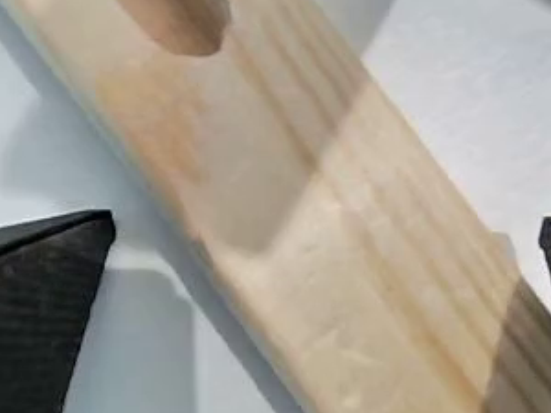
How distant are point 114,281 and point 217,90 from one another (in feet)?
0.13

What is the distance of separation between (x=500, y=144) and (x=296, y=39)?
1.99 inches

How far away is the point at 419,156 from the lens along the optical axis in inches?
3.73

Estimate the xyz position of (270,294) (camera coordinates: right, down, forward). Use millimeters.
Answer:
(-1, 14, 88)

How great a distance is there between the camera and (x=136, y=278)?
0.10 metres

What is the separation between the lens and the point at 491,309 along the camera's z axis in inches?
3.44

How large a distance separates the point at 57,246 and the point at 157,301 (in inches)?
0.92

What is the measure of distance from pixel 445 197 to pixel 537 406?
37mm

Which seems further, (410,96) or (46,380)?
(410,96)

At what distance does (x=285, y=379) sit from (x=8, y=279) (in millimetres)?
42

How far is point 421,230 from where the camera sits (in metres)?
0.09

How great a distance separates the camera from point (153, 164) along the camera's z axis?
0.09m

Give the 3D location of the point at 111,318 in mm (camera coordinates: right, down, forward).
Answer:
(-29, 20, 103)

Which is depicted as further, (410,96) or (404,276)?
(410,96)

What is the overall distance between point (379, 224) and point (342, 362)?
22 mm

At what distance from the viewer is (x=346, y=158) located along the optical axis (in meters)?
0.09

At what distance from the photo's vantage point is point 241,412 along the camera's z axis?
10.1 cm

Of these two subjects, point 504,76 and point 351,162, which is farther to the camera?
point 504,76

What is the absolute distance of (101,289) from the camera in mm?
104

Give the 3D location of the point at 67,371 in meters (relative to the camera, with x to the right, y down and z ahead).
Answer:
(-0.032, 0.026, 0.090)

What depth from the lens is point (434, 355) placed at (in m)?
0.08
